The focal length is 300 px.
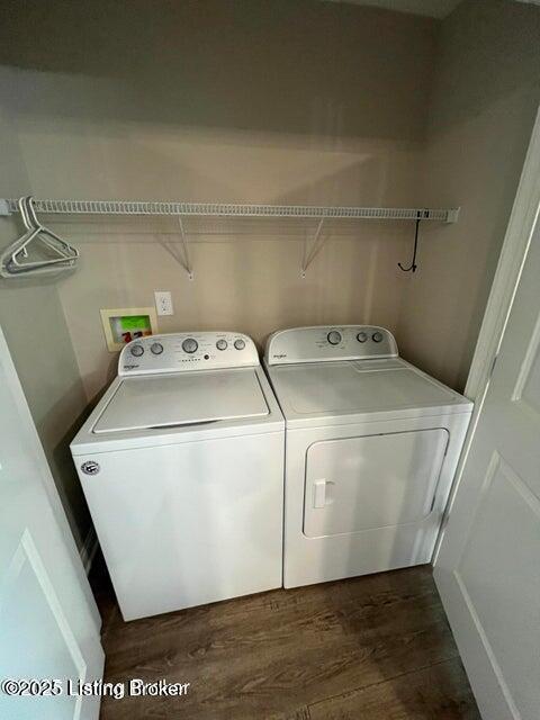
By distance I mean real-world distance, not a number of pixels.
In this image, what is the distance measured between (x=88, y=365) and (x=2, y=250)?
67 centimetres

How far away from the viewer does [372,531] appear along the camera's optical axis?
137 centimetres

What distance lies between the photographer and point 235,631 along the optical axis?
1297 mm

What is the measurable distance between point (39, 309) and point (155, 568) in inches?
46.3

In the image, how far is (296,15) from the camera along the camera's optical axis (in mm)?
1282

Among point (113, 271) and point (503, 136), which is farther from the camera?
point (113, 271)

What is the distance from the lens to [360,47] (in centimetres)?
136

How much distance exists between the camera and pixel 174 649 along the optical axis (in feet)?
4.07

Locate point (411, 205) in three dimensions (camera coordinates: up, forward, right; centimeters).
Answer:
(83, 163, 76)

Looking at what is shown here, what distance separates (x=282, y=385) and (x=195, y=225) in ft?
2.93

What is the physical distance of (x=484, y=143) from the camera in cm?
122

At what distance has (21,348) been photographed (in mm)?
1129

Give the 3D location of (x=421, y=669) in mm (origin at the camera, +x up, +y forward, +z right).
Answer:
(-1207, 1182, 589)

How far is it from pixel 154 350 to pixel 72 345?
1.56 ft

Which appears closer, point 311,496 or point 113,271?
point 311,496

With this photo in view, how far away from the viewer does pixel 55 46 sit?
1.17 m

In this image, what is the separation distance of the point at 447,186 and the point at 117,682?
2.49 metres

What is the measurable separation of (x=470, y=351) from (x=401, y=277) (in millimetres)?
625

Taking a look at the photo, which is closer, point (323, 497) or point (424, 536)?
point (323, 497)

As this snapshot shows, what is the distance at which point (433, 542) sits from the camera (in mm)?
1481

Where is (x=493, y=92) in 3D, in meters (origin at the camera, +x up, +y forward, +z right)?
(1.02, 1.16, 0.86)
